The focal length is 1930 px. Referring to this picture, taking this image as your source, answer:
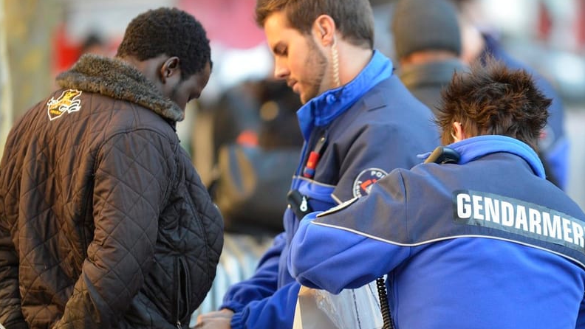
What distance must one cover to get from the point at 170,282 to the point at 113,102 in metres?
0.57

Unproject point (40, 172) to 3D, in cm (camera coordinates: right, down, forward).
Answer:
(-74, 3, 569)

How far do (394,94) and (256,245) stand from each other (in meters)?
4.37

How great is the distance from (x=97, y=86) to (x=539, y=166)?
1324mm

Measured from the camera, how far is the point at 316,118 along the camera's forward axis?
6845 millimetres

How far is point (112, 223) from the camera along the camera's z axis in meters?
5.31

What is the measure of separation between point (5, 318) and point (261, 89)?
1067cm

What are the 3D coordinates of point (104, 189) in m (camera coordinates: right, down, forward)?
(-0.52, 0.07, 5.37)

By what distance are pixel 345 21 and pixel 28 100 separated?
5.05 m

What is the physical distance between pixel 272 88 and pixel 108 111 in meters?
10.7

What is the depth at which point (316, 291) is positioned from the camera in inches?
231

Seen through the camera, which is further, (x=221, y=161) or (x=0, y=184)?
(x=221, y=161)

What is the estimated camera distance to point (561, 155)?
10.4m

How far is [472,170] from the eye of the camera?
16.4ft

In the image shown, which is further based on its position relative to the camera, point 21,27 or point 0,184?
point 21,27

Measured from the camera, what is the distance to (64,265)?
5.71m

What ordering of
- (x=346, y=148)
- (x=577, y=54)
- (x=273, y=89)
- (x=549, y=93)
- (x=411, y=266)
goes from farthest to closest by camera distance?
(x=577, y=54)
(x=273, y=89)
(x=549, y=93)
(x=346, y=148)
(x=411, y=266)

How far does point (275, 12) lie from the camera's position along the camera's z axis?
22.4ft

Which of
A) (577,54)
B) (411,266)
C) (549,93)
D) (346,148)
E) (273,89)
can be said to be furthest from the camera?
(577,54)

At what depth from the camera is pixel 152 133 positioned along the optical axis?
5550mm

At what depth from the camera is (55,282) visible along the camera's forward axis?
5.66 metres

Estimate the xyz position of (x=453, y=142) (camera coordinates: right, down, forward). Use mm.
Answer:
(465, -63, 5576)

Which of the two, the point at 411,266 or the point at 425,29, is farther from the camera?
the point at 425,29
